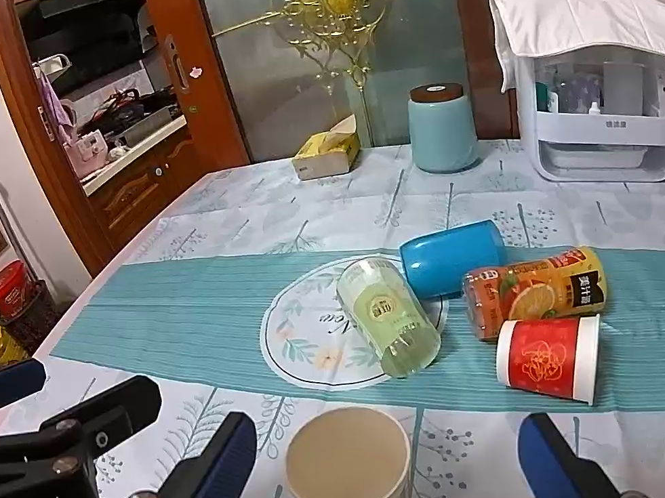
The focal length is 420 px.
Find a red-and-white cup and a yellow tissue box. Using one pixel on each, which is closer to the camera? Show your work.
Red-and-white cup: pixel (549, 358), depth ≈ 28.4 cm
Yellow tissue box: pixel (331, 152), depth ≈ 70.0 cm
Compare the depths: 28.4 < 70.0
Closer: red-and-white cup
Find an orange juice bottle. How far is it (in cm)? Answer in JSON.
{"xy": [568, 284], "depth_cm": 33.8}
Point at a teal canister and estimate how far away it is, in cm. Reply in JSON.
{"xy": [440, 112], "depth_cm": 58.9}
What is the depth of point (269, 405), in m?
0.364
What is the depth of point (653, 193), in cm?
51.8
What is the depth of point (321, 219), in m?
0.609
